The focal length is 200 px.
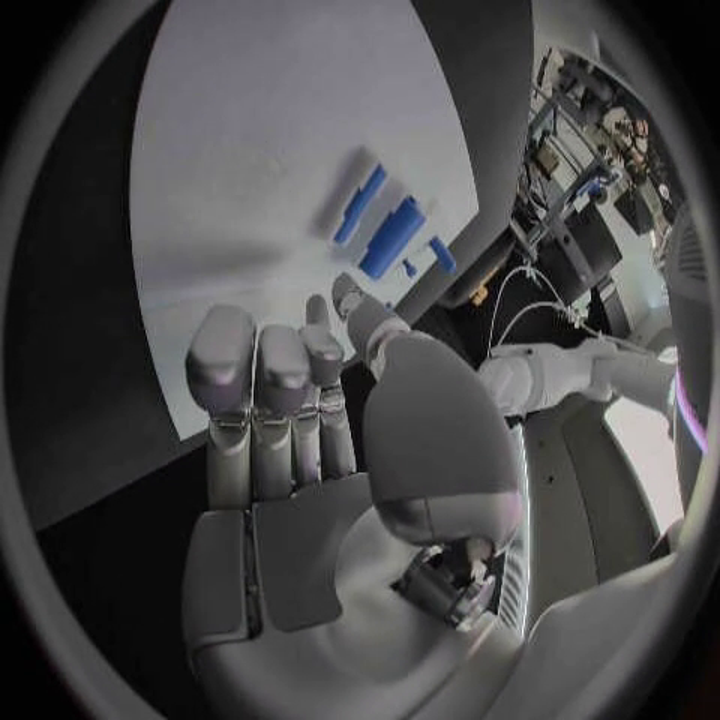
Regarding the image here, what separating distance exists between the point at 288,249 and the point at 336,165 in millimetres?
56

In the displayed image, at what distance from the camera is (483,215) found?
307 millimetres

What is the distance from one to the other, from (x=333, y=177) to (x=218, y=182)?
0.065 metres

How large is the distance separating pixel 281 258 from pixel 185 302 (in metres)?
0.070

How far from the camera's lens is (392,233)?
14.0 cm

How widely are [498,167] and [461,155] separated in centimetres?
13.0

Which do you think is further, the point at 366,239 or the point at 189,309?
the point at 366,239

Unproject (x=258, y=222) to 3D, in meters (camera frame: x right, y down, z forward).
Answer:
(-0.055, -0.063, 0.098)

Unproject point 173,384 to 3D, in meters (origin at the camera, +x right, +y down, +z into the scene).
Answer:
(-0.165, 0.018, 0.139)

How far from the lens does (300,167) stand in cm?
8.5

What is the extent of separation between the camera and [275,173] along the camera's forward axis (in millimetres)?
80

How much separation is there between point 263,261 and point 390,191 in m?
0.105

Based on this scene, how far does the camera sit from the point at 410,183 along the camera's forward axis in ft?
0.456

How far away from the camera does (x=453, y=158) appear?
0.136m

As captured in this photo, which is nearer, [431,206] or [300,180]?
[300,180]

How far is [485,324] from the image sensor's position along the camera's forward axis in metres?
2.663

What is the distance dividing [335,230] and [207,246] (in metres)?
0.089

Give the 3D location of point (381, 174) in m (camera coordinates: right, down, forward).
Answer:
(0.016, -0.090, 0.103)

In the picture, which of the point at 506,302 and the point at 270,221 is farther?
the point at 506,302

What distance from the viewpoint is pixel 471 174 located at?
0.171 m

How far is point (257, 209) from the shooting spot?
0.091 metres

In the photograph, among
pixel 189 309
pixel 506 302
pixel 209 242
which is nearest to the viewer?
pixel 209 242

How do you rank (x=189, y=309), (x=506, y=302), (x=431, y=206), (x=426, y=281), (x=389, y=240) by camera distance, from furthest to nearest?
(x=506, y=302), (x=426, y=281), (x=431, y=206), (x=389, y=240), (x=189, y=309)
